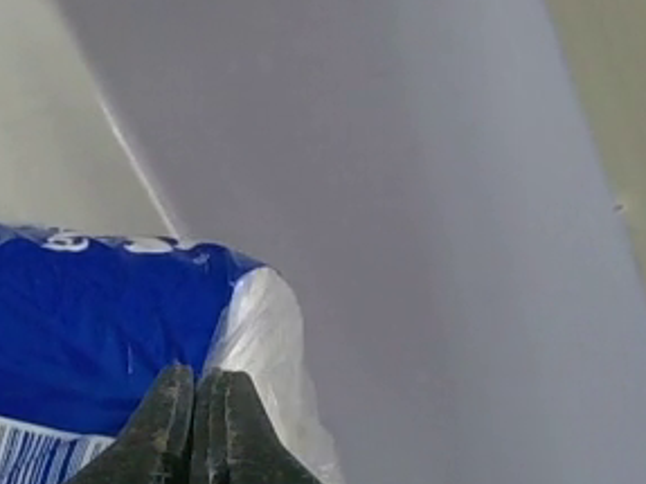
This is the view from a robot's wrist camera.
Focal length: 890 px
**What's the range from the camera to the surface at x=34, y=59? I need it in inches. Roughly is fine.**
16

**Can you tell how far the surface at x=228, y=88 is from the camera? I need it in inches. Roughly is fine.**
19

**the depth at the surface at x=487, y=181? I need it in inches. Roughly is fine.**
18

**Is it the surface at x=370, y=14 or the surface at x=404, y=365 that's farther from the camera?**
surface at x=404, y=365

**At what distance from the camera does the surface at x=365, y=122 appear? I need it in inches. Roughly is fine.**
18

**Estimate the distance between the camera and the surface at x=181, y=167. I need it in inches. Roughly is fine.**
20

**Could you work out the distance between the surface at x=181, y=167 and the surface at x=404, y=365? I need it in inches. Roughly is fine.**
7

